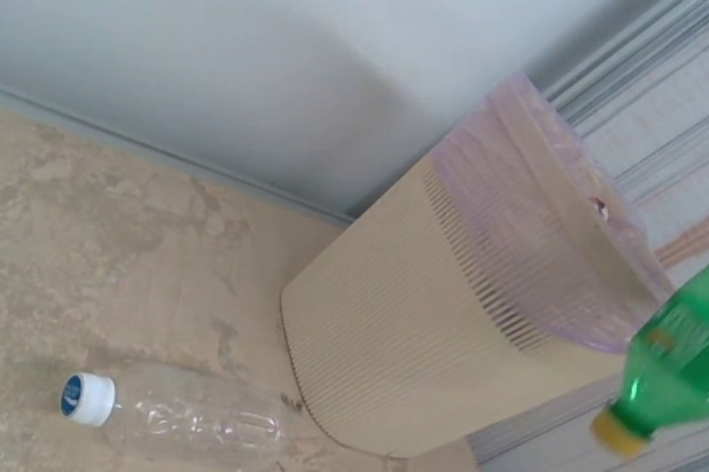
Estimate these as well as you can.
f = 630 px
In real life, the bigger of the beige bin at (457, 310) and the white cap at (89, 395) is the beige bin.
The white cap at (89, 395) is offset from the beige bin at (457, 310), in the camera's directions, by 244mm to the left, 53mm down and 109mm back.
